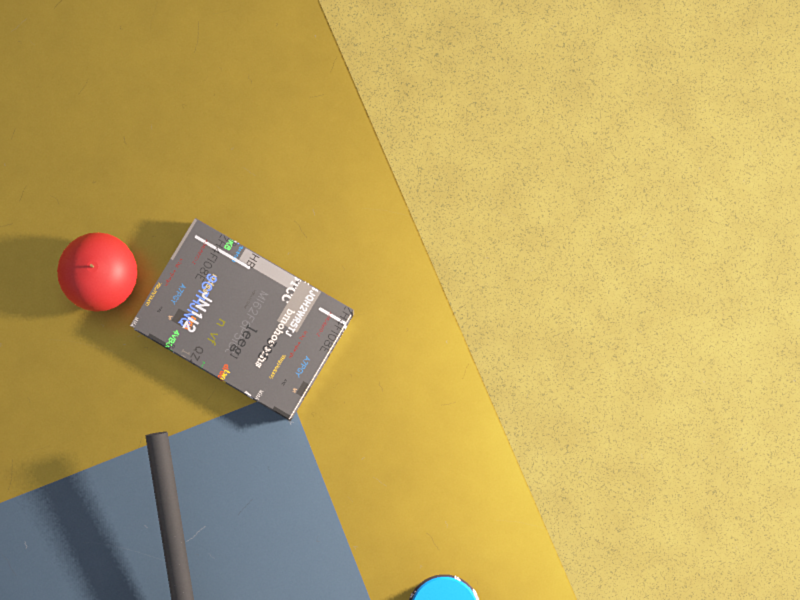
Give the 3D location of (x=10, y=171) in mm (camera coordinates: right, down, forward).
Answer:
(-394, -130, 2420)

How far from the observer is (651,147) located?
3244 mm

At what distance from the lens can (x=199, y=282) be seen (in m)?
2.370

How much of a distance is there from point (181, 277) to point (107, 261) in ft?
0.258

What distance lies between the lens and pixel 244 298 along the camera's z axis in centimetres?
236.8

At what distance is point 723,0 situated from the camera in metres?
3.271

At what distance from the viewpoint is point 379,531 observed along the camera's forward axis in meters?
2.372

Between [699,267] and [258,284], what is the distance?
1.012 metres

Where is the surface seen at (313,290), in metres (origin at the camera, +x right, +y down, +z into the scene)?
(-0.086, -0.009, 2.369)

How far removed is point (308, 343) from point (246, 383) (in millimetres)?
73

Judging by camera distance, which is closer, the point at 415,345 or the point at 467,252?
the point at 415,345

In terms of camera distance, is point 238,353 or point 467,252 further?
point 467,252

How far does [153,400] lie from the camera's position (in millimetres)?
2389

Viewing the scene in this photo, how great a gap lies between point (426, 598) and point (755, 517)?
1045 mm

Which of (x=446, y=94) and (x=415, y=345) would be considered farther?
(x=446, y=94)

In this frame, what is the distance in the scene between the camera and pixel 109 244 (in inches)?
92.39

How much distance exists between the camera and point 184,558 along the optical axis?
2319 millimetres

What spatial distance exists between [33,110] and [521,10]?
101.9 centimetres

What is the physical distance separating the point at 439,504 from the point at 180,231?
37.9 cm

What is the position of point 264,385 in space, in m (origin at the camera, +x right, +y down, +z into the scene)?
(-0.134, 0.084, 2.356)

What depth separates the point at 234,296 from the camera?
7.769 ft
